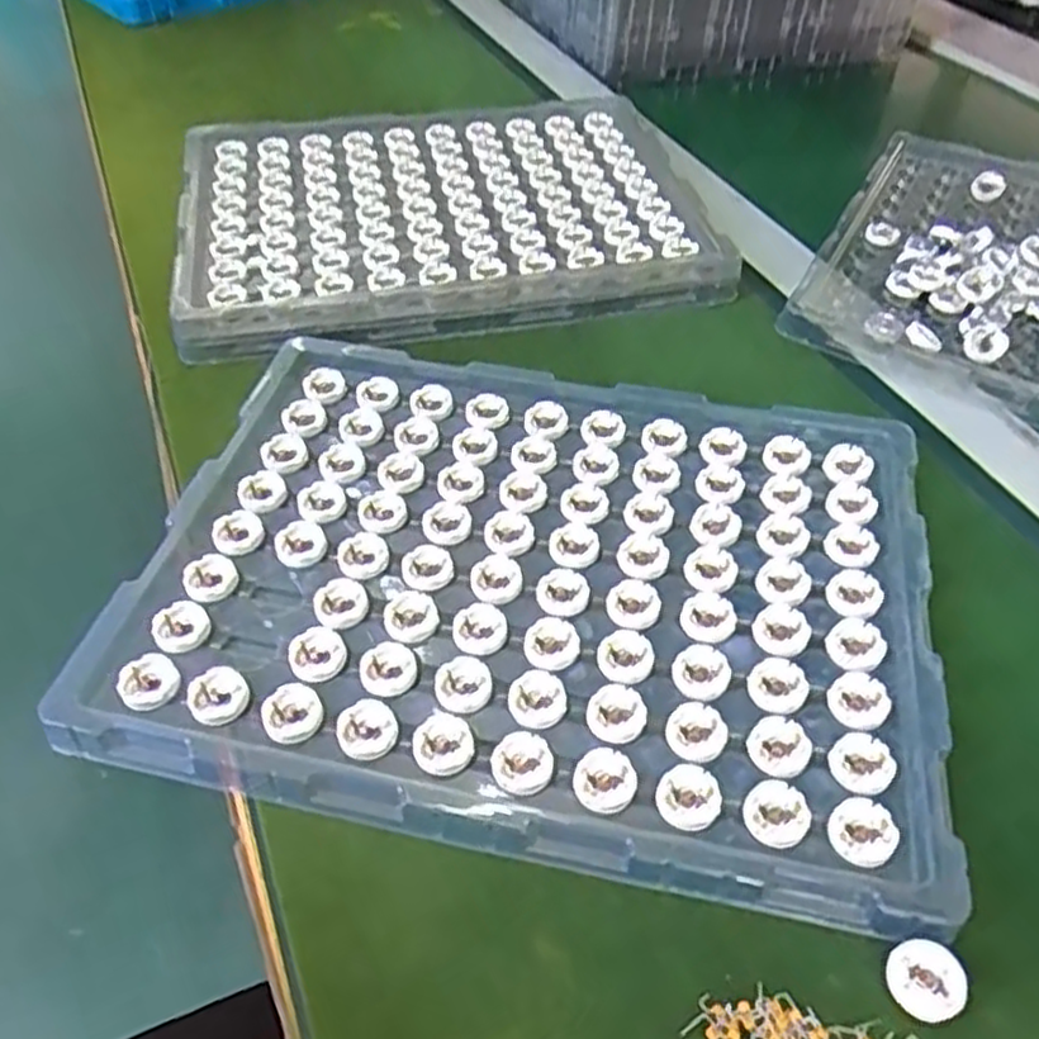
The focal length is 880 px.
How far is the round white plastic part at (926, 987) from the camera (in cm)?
28.7
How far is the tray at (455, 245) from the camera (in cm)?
60.5
